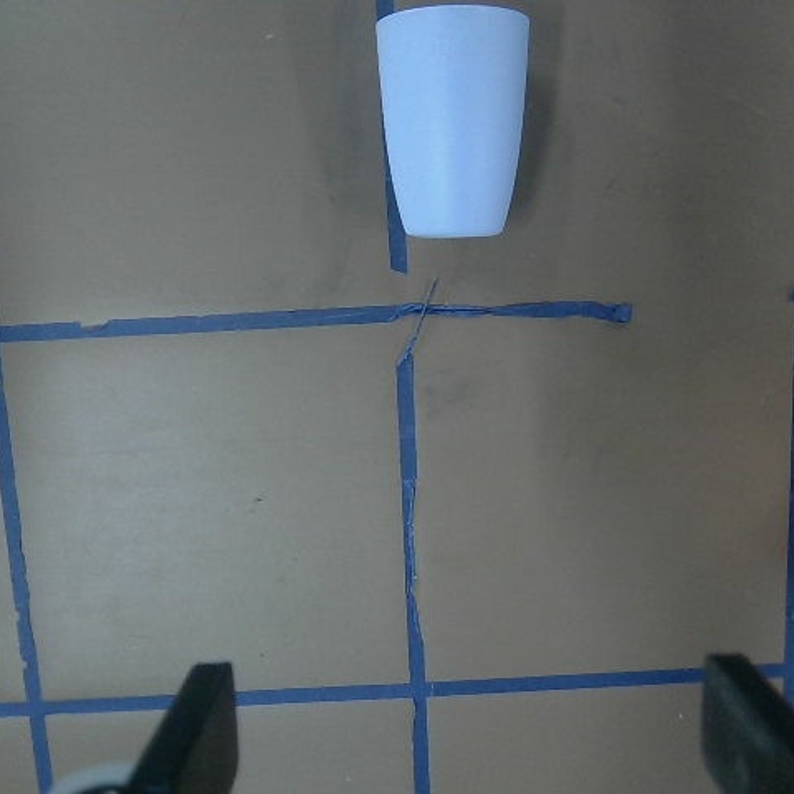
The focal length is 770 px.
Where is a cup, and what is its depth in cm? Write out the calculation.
Location: (454, 114)
Edge pixels: (385, 124), (521, 118)
Apparent size = √((521 − 385)² + (124 − 118)²) = 136 px
True size ≈ 7.0 cm
Depth = focal length × true size ÷ apparent size = 770 × 7.0 ÷ 136 = 39.6 cm
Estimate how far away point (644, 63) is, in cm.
43.4
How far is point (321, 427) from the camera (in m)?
0.464
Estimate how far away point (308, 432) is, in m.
0.464
